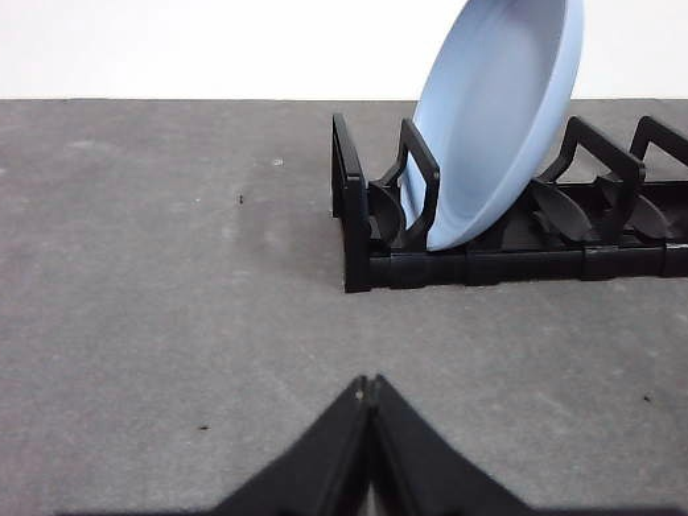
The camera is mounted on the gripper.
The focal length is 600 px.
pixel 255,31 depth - 708mm
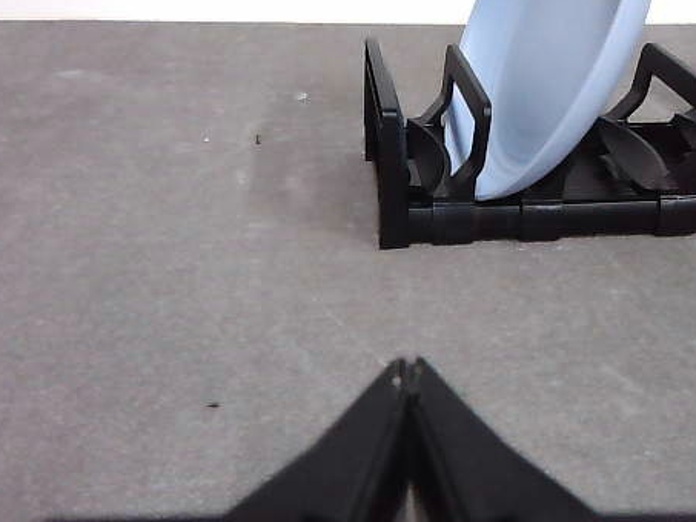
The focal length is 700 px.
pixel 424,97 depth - 565mm
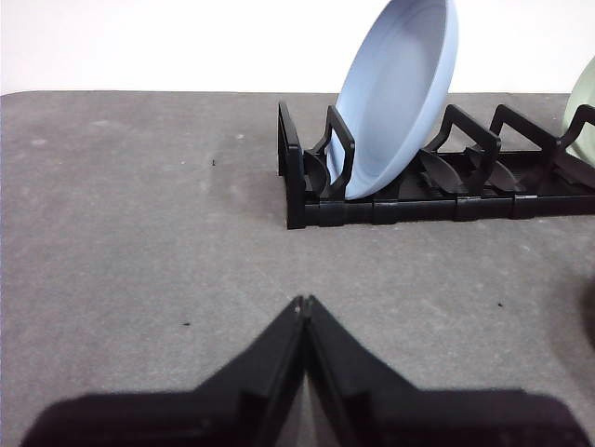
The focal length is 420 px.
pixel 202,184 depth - 448mm
